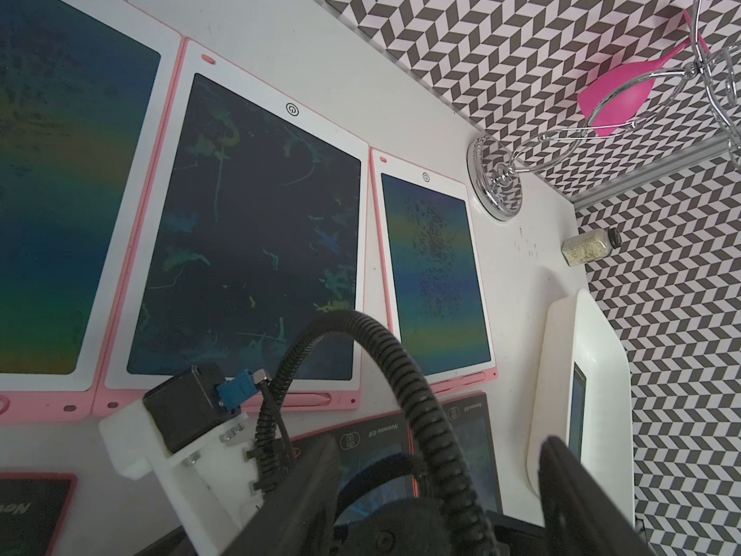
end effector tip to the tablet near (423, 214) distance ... 16 inches.
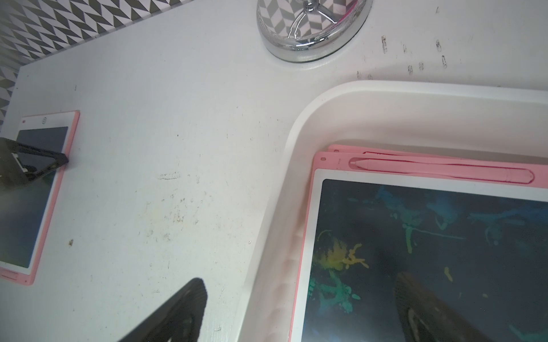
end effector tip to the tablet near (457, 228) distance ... 5 inches.
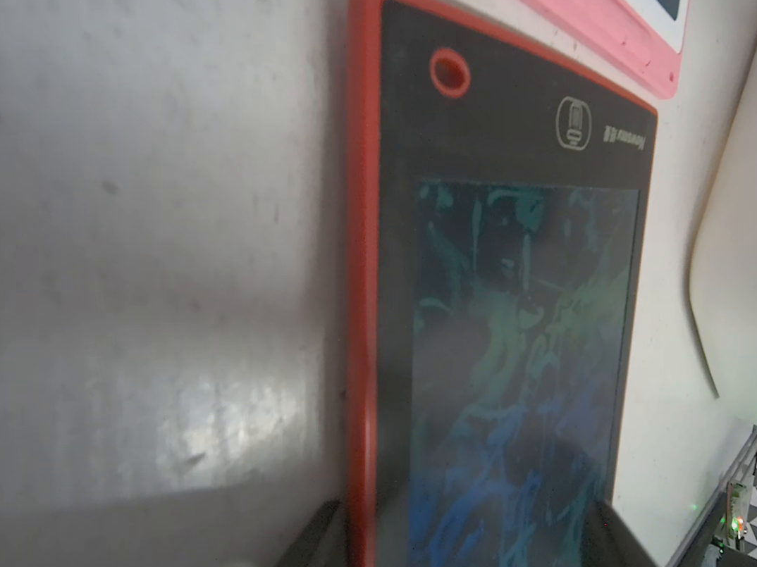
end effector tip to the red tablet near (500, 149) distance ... 3 inches.
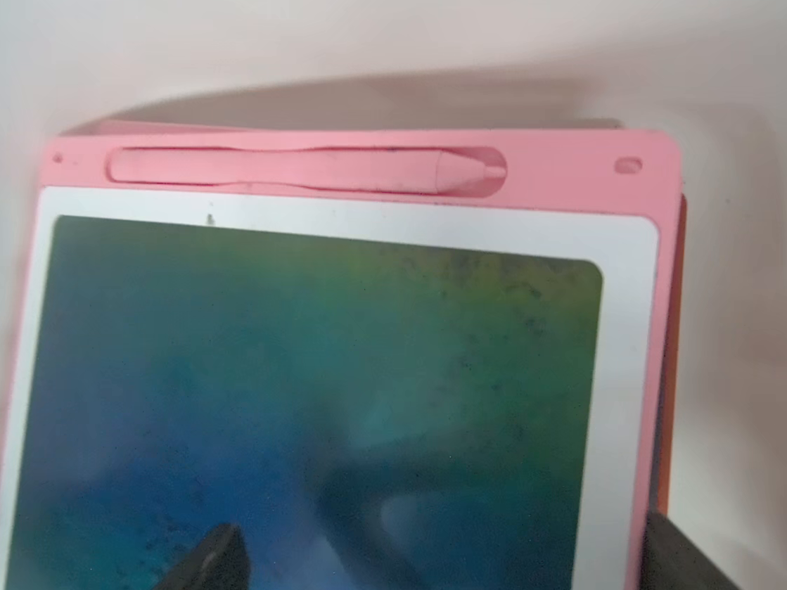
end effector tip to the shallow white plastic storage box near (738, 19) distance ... 5 inches.
